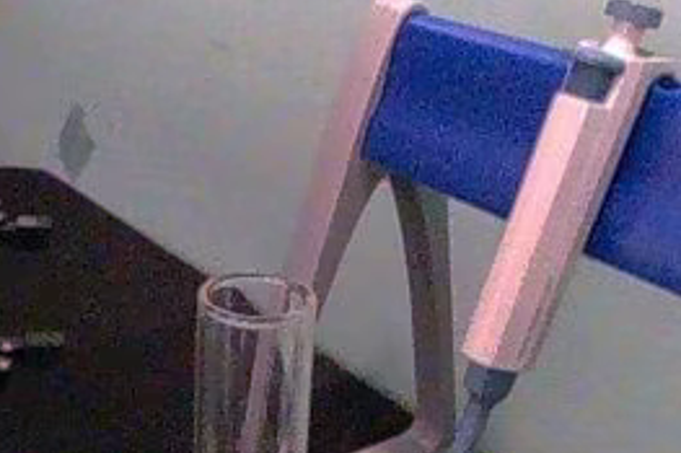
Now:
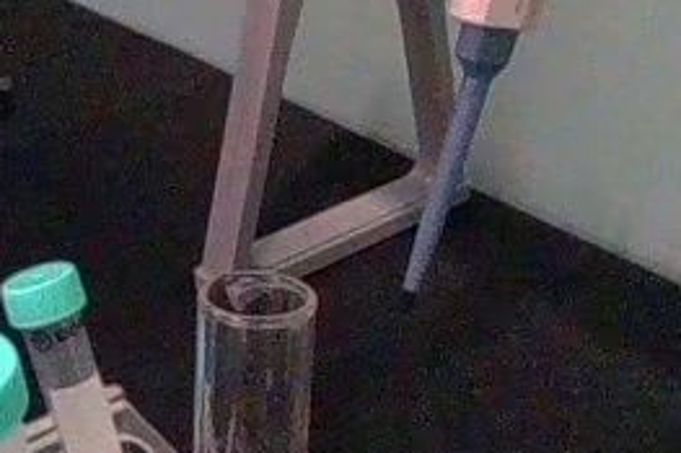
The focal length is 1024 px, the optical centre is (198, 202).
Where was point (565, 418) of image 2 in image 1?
out of view
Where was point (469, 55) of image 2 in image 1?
[476, 388]
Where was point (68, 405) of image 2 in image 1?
out of view
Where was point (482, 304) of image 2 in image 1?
out of view
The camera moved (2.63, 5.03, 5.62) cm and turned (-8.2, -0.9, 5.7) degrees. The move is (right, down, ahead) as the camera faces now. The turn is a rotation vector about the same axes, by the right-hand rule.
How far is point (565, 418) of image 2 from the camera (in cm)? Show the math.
In image 1: out of view, so can't triangulate
Depth ~ 39.9 cm
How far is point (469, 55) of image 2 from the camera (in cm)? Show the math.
In image 1: (476, 388)
Lens distortion: small
Corrected for the turn = (476, 388) rotated by (8.2, 0.9, -5.7) degrees = (499, 211)
Disparity in y = 211 - 55 = 156 px
Pixels from centre = 211 - 202 = 9 px
Depth = (focal length * move down - pixels from centre * move ahead) / disparity = (1024 * 5.03 - 9 * 5.62) / 156 = (5150.72 - 50.58) / 156 = 5100.14 / 156 = 32.7 cm
